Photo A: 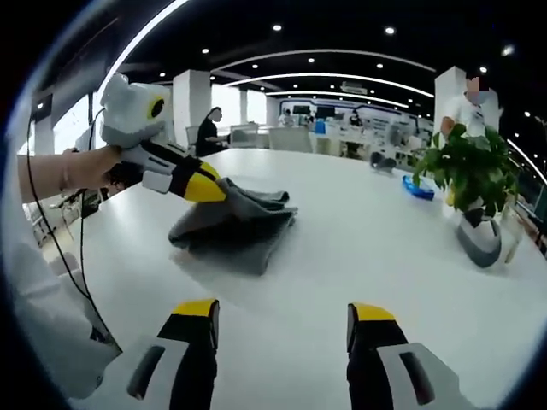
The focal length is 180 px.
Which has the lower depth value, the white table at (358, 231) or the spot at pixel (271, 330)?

the spot at pixel (271, 330)

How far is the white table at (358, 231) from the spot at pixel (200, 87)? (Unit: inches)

167.7 inches

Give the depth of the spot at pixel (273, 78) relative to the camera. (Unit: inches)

169.2 inches

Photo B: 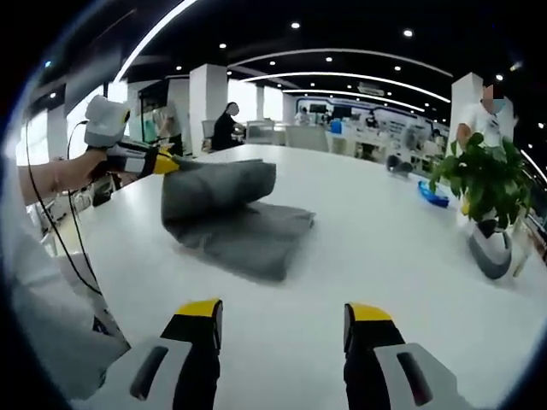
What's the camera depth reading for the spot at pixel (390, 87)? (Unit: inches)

144.2 inches

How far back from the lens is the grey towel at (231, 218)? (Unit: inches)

12.6 inches

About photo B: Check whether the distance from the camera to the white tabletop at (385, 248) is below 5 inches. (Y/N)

N

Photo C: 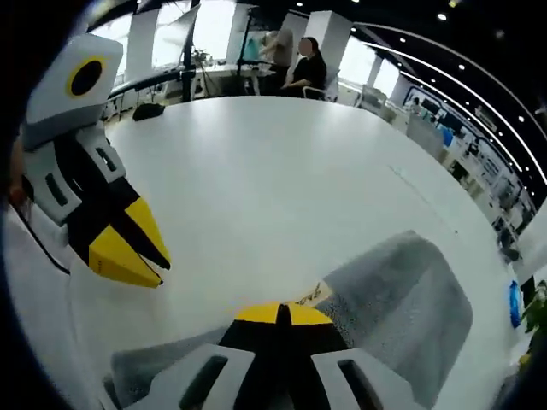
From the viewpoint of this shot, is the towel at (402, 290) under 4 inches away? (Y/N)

N

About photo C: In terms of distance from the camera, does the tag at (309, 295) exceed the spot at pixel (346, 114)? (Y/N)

N

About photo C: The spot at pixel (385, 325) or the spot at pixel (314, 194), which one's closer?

the spot at pixel (385, 325)

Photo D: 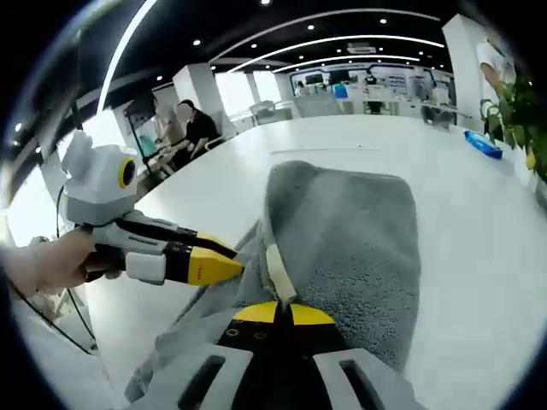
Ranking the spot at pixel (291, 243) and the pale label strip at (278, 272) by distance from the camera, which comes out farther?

the spot at pixel (291, 243)

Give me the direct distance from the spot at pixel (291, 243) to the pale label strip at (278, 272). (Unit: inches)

1.3 inches

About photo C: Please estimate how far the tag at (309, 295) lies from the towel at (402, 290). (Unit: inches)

4.0 inches

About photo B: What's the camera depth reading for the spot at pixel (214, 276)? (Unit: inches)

9.0 inches

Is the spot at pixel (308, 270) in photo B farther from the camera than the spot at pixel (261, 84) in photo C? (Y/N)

N

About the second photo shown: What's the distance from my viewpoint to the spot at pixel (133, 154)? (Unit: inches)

7.5 inches

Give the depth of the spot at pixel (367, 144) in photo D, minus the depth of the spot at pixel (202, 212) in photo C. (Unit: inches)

8.4 inches

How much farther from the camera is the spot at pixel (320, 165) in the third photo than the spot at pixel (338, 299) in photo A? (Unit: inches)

2.6 inches

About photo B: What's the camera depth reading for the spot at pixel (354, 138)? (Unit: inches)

103.5 inches

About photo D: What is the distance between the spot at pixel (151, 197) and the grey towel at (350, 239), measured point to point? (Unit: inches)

24.3 inches

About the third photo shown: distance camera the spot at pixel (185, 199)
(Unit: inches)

6.9 inches

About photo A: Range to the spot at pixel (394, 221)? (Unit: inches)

14.6 inches

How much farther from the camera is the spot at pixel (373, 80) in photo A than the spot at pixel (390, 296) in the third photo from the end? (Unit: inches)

121.3 inches

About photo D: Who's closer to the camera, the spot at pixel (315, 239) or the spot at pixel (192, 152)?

the spot at pixel (315, 239)

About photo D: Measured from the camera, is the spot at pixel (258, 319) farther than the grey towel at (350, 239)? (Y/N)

N

